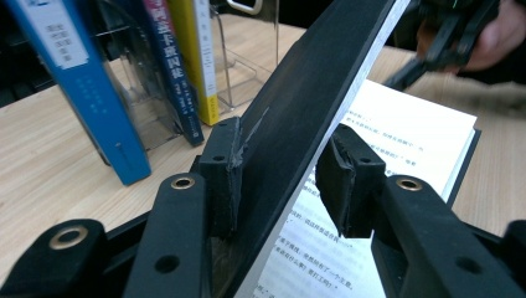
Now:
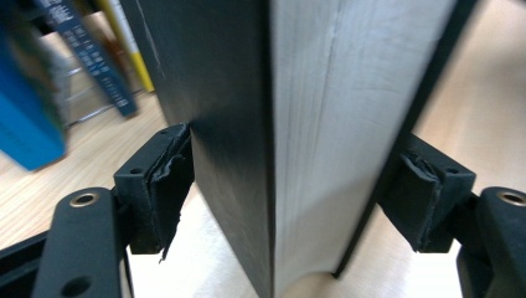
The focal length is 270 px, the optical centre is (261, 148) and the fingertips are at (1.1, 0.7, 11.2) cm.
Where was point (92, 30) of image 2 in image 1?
[190, 83]
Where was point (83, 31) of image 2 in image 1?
[186, 84]
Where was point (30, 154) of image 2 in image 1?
[129, 168]
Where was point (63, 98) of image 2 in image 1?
[136, 125]
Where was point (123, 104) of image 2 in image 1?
[196, 136]
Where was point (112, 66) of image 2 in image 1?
[195, 107]
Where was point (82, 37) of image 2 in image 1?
[184, 88]
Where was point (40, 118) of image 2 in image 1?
[135, 140]
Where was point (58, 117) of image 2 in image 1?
[141, 141]
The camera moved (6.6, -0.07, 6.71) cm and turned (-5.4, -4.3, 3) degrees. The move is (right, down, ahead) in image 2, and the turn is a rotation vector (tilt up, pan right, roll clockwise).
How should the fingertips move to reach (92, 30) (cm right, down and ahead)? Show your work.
Same point in image 1: (190, 83)
Lens distortion: small
With the camera's turn undone = (190, 83) rotated by (5.4, 4.3, -3) degrees = (206, 60)
Parallax in x = 206 - 92 = 114 px
Pixels from centre = 206 - 261 = -55 px
Depth = (focal length × move right - pixels from centre × move ahead) / parallax = (270 × 6.6 - (-55) × 6.71) / 114 = (1782 - (-369.05)) / 114 = 2151.05 / 114 = 18.9 cm
Right of the camera ≈ -12.0 cm
Down from the camera ≈ -8.4 cm
Offset = (right, down, depth) - fingertips = (-12.0, -8.4, 18.9) - (1.1, 0.7, 11.2) = (-13.1, -9.1, 7.7) cm
Between the fingers? no
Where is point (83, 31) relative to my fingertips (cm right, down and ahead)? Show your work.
Same point in image 1: (186, 84)
Lens distortion: small
With the camera's turn undone = (186, 84) rotated by (5.4, 4.3, -3) degrees = (202, 61)
Parallax in x = 202 - 83 = 119 px
Pixels from centre = 202 - 261 = -59 px
Depth = (focal length × move right - pixels from centre × move ahead) / parallax = (270 × 6.6 - (-59) × 6.71) / 119 = (1782 - (-395.89)) / 119 = 2177.89 / 119 = 18.3 cm
Right of the camera ≈ -12.2 cm
Down from the camera ≈ -8.0 cm
Offset = (right, down, depth) - fingertips = (-12.2, -8.0, 18.3) - (1.1, 0.7, 11.2) = (-13.3, -8.7, 7.1) cm
Between the fingers? no
